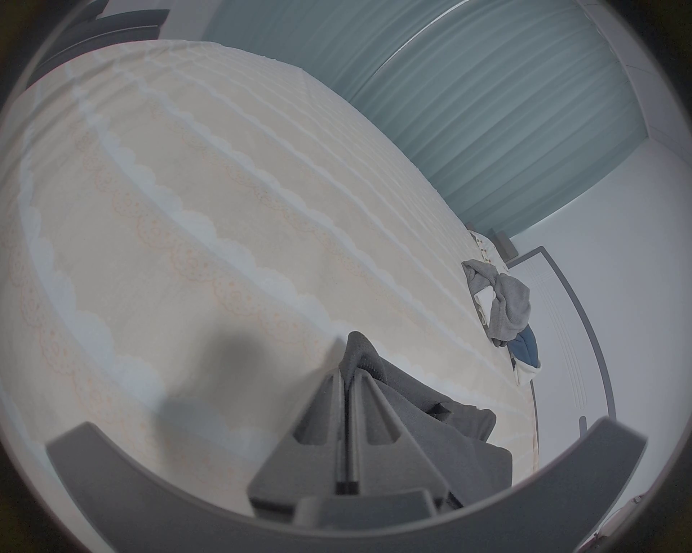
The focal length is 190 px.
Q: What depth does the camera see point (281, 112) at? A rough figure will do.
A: 8 inches
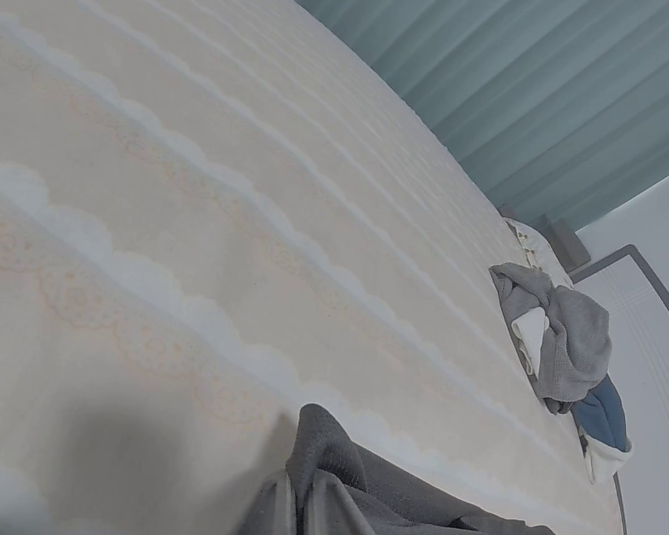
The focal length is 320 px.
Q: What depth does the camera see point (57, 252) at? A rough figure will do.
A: 3 inches
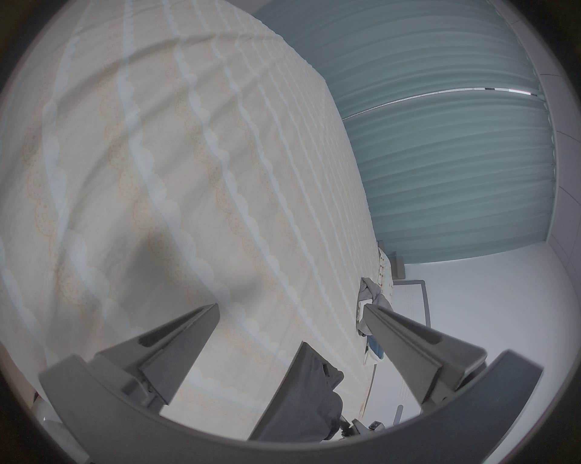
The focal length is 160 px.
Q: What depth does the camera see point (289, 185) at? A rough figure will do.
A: 10 inches
